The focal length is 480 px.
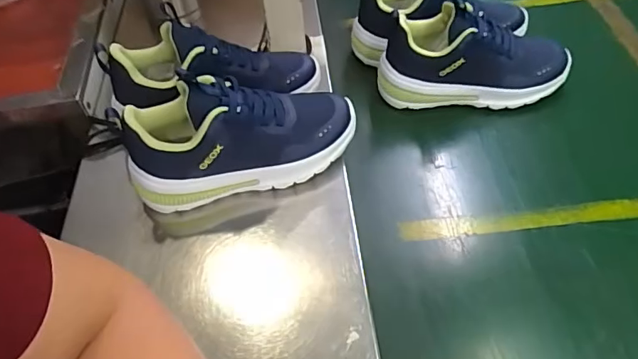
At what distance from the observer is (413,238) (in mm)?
454

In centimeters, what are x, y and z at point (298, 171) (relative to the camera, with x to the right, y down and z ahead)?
(-1.9, -0.7, 43.9)

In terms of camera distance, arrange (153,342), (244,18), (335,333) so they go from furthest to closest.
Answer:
1. (244,18)
2. (335,333)
3. (153,342)

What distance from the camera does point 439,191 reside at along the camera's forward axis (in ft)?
1.572

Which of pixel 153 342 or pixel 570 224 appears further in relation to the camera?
pixel 570 224

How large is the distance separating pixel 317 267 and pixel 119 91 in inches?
9.56

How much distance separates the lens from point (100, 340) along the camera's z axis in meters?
0.305

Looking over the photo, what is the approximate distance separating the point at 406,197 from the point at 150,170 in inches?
9.60

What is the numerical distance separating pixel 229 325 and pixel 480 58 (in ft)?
1.198

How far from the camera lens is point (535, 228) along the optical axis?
45.0cm

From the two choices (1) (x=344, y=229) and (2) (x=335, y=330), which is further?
(1) (x=344, y=229)

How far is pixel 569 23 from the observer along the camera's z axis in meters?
0.655

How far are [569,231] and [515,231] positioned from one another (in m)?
0.050

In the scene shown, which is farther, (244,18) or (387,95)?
(244,18)

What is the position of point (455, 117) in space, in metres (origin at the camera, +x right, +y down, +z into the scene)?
(0.158, -0.071, 0.557)

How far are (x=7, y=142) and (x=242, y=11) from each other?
1.285ft

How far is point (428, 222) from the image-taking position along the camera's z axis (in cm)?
46.0

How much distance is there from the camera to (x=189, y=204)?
43.5 centimetres

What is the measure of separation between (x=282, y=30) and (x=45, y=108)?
26.6 centimetres

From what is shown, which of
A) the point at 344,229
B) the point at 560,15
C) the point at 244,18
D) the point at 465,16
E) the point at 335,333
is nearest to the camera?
the point at 335,333

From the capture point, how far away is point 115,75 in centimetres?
43.5

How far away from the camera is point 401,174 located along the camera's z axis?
50.6 cm

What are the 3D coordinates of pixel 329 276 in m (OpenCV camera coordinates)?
(0.008, 0.079, 0.394)
